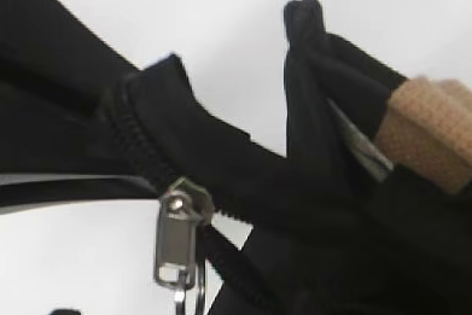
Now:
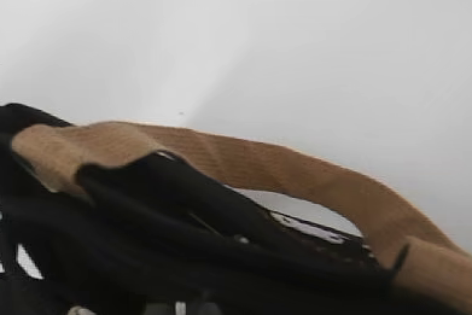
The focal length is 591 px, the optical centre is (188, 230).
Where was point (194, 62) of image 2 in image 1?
[417, 18]
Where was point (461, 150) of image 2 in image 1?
out of view
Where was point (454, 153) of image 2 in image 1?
out of view
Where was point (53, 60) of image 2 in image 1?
out of view
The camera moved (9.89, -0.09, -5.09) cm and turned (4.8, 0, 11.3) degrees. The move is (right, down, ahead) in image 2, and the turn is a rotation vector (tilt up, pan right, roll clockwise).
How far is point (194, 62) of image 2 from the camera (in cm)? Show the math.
In image 1: (417, 18)
Lens distortion: small
Without the rotation = (417, 18) rotated by (-4.8, 0, -11.3) degrees = (371, 33)
Disparity in x = 371 - 194 = 177 px
Pixels from centre = 371 - 188 = 183 px
Depth = (focal length · move right - pixels from centre · move ahead) / disparity = (591 · 9.89 - 183 · (-5.09)) / 177 = (5844.99 - (-931.47)) / 177 = 6776.46 / 177 = 38.3 cm
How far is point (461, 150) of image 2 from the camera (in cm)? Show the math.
In image 1: out of view, so can't triangulate
Estimated depth ≈ 32.7 cm
